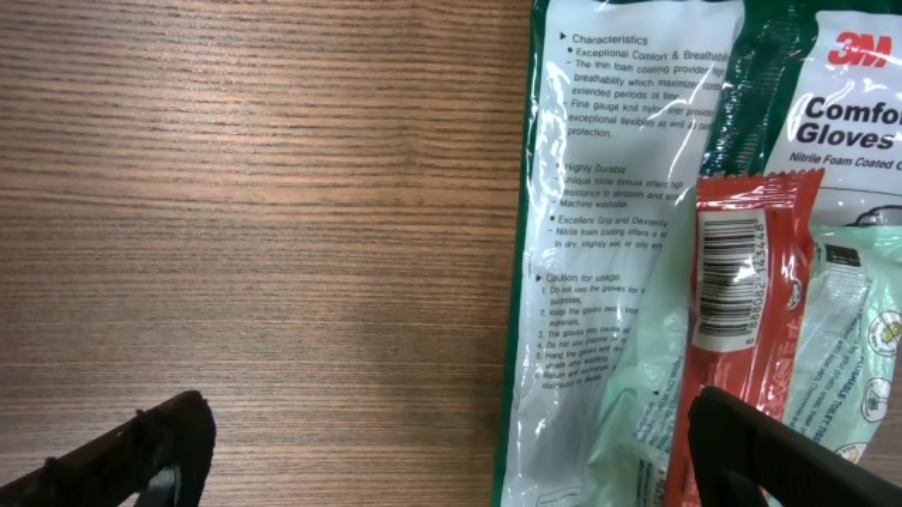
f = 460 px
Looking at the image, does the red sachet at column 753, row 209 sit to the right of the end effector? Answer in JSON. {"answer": true}
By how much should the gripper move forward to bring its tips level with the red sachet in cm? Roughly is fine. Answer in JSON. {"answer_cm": 2}
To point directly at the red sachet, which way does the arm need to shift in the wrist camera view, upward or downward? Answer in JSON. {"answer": "up"}
